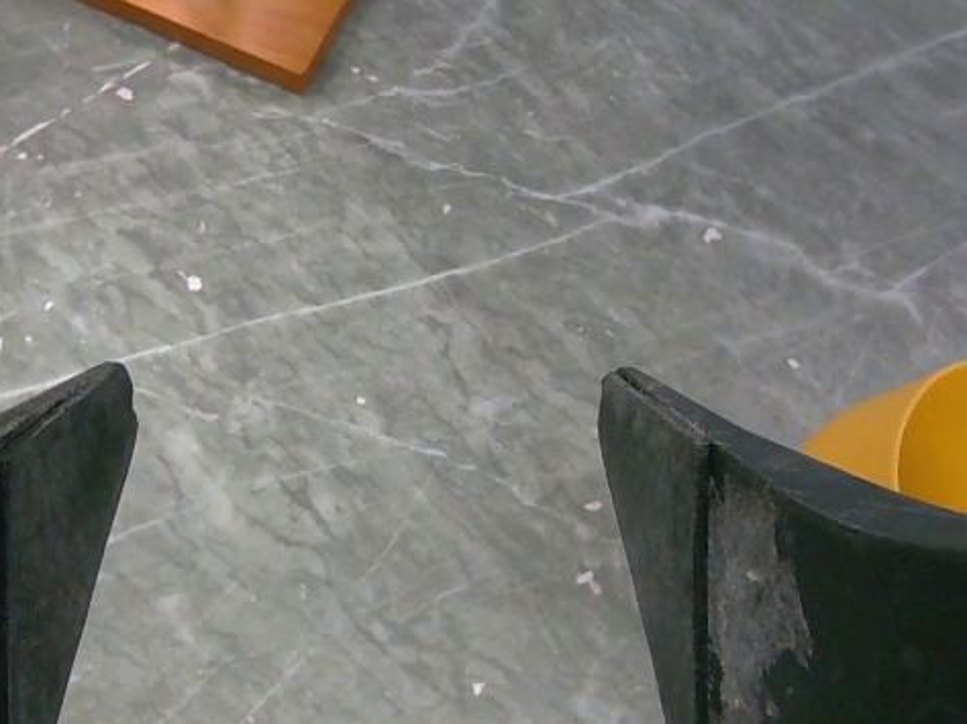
Input: How far ahead of the fingertips is the orange cup located at (x=943, y=441), measured along the gripper's pointing direction? Round it.
Output: Around 2 in to go.
